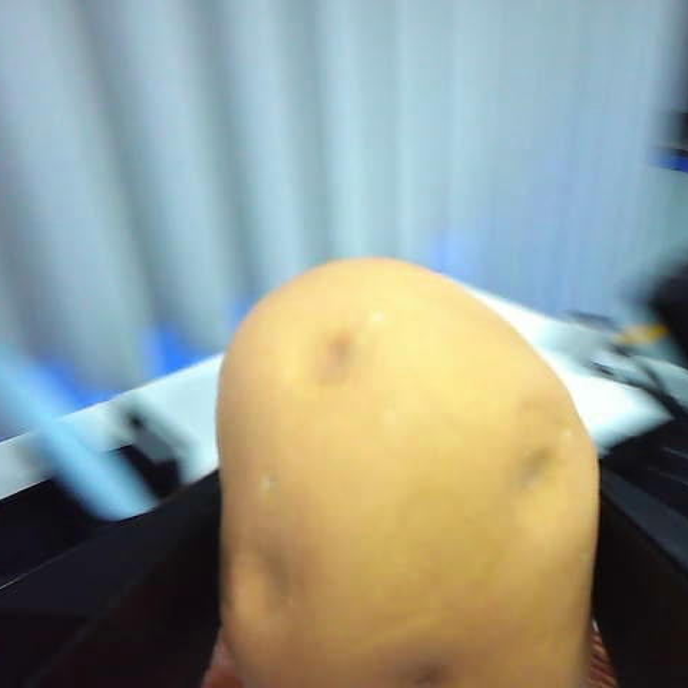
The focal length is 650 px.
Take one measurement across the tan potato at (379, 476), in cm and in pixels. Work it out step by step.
Physical size ≈ 5.7 cm
Edges: (219, 469), (597, 487)
Size in the image = √((597 - 219)² + (487 - 469)²) = 378 px
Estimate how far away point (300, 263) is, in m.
0.994
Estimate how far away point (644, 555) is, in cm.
9.8
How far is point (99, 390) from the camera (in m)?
0.825
